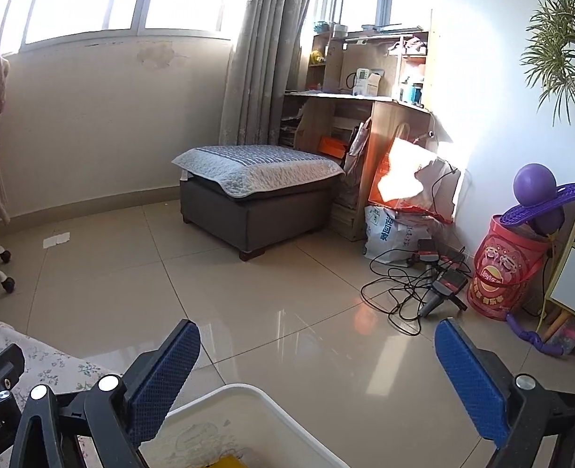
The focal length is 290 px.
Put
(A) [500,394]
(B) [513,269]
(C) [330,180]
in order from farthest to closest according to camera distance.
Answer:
(C) [330,180]
(B) [513,269]
(A) [500,394]

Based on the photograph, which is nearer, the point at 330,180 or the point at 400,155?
the point at 400,155

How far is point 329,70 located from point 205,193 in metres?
1.239

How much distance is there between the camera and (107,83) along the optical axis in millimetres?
1261

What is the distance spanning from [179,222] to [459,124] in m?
1.457

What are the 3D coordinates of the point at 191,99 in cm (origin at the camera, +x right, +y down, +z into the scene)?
(-61.1, -82.6, 159.6)

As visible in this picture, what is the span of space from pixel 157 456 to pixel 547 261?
49.84 inches

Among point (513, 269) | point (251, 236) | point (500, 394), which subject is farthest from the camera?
point (251, 236)

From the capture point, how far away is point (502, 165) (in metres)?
0.941

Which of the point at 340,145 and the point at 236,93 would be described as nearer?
the point at 236,93

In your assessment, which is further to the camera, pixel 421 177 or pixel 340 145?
pixel 340 145

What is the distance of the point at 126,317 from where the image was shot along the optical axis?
783 mm

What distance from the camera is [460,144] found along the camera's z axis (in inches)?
43.03

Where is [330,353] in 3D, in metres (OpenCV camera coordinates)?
(0.112, 0.323, 0.735)

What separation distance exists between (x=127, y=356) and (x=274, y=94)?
1.556m

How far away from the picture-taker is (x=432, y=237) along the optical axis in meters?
1.171

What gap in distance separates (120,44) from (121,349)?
5.177 feet

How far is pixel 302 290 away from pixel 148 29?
1.674 metres

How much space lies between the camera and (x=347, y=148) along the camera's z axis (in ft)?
5.252

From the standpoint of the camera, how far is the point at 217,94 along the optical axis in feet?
5.451

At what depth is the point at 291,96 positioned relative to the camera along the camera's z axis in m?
1.681

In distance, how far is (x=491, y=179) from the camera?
39.20 inches

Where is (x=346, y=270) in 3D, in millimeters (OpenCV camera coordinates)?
(233, 147, 1135)
